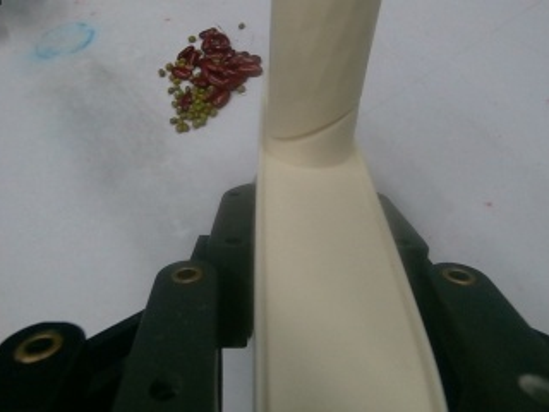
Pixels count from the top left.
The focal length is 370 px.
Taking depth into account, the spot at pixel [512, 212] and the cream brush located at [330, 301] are 15 centimetres apart.
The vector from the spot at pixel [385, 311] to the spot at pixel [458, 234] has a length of 13 centimetres.
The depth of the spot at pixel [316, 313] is 7 centimetres.
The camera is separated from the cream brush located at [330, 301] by 7 centimetres.
